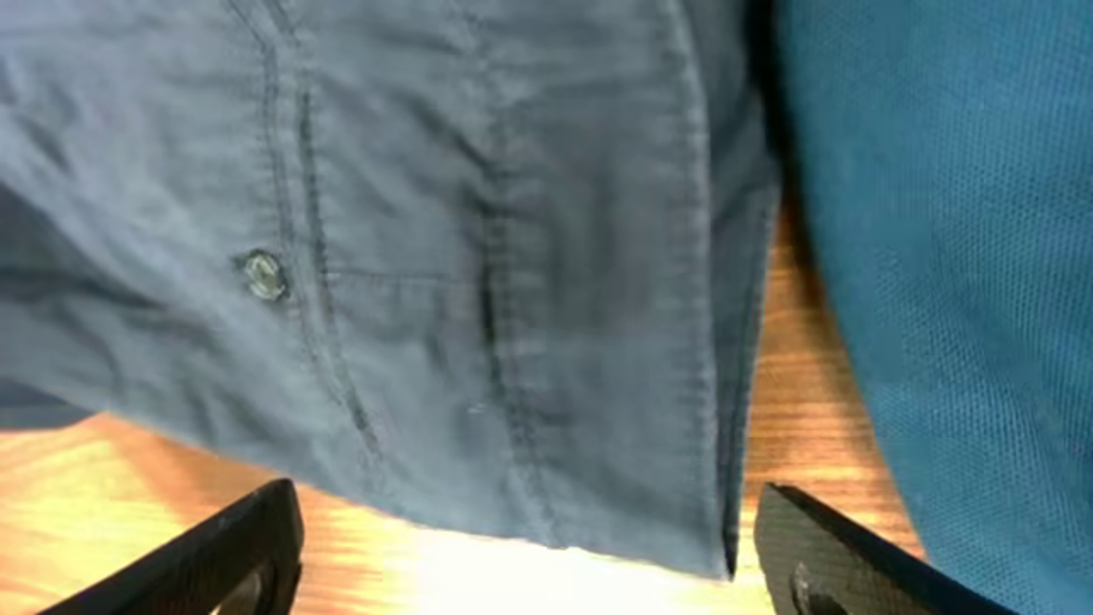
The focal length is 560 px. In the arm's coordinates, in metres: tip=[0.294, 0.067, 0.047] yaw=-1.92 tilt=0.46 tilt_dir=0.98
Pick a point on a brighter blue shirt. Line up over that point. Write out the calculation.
Brighter blue shirt: at (957, 257)
Spot straight below the gripper: (623, 396)
Error right in the picture ≈ 0.058 m
Error up in the picture ≈ 0.041 m
Picture right, in the arm's axes = (cos(yaw), sin(yaw)) = (cos(-1.92), sin(-1.92)) = (-0.342, -0.940)
Picture up, in the arm's axes = (-sin(yaw), cos(yaw)) = (0.940, -0.342)
Move = error right × picture right + error up × picture up = 0.058 × (-0.342, -0.940) + 0.041 × (0.940, -0.342) = (0.019, -0.069) m
Target = tip + move = (0.294, 0.067) + (0.019, -0.069) = (0.313, -0.002) m
Length of the move = √(0.019² + (-0.069)²) = 0.072 m
Already lined up (within 0.02 m)? 0.072 ≥ 0.02, so no
